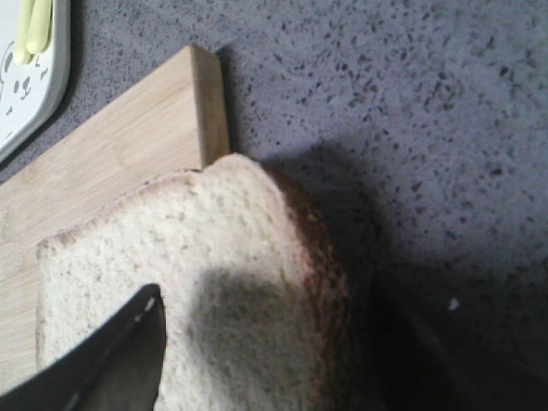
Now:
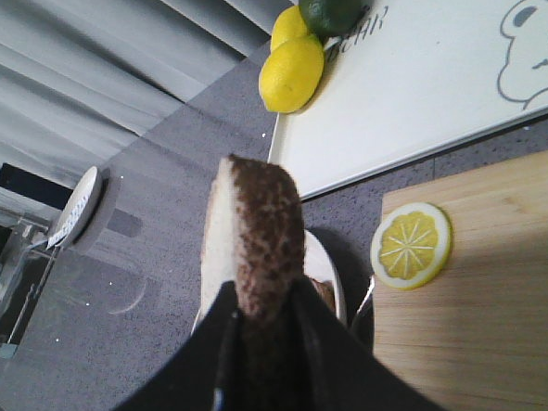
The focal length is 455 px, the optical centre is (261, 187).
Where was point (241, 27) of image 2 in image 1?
out of view
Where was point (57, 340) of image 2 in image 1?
out of view
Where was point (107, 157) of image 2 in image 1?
out of view
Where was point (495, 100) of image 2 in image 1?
out of view
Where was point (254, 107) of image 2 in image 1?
out of view
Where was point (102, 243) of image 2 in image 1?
out of view
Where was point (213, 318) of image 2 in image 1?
on the gripper
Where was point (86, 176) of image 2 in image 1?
out of view
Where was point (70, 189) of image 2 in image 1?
out of view
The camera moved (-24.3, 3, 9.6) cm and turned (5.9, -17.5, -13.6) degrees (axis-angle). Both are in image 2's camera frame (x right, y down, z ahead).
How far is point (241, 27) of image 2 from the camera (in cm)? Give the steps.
Same point in image 1: out of view, so can't triangulate
Estimated depth: about 72.8 cm
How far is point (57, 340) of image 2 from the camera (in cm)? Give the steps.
Same point in image 1: out of view, so can't triangulate
Estimated depth: about 88.6 cm
